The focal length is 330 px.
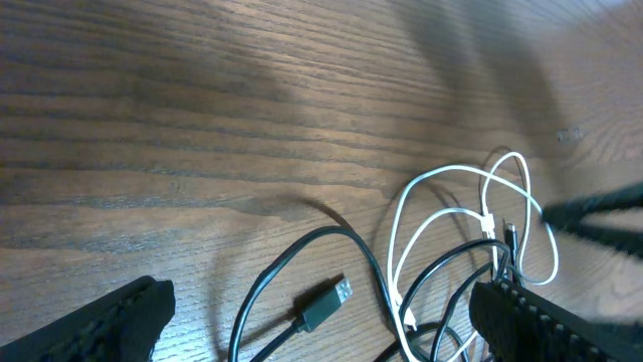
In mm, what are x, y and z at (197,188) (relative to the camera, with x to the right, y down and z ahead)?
(-63, 4, 163)

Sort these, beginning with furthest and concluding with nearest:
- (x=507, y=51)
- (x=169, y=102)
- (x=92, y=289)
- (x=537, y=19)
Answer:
1. (x=537, y=19)
2. (x=507, y=51)
3. (x=169, y=102)
4. (x=92, y=289)

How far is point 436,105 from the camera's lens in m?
0.276

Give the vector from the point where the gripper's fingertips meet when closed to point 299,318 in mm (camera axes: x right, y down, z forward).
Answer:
(-13, 44, 90)

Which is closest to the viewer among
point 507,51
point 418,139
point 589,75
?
point 418,139

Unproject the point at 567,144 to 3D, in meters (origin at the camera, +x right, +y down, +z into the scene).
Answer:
(0.324, -0.049, 0.430)

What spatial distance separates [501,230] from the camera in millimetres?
324

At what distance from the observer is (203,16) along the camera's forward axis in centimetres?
17.0

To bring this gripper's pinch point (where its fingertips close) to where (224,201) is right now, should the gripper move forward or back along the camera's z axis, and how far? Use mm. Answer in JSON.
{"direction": "forward", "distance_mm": 75}

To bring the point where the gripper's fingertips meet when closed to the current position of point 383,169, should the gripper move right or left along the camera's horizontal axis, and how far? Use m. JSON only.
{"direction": "right", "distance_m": 0.044}

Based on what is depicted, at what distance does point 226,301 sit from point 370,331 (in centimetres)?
10.5

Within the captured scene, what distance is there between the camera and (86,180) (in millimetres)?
138

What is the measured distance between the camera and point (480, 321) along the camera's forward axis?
9.4 centimetres

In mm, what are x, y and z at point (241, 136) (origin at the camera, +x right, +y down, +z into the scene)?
(-45, -24, 178)

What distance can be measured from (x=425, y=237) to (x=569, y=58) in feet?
1.288

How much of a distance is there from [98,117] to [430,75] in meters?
0.238

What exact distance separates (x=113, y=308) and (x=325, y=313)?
13.8 cm

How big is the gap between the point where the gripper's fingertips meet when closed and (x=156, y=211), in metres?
0.098

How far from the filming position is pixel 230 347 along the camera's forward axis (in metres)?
0.163

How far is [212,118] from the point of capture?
0.556ft

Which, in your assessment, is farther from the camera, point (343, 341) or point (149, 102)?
point (343, 341)

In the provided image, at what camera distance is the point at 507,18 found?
0.357 m

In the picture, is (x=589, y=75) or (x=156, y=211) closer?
(x=156, y=211)

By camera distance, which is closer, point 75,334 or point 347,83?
point 75,334

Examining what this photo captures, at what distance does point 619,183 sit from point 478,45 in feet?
1.422

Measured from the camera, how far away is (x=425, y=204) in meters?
0.261

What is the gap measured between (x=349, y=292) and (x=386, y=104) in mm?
136
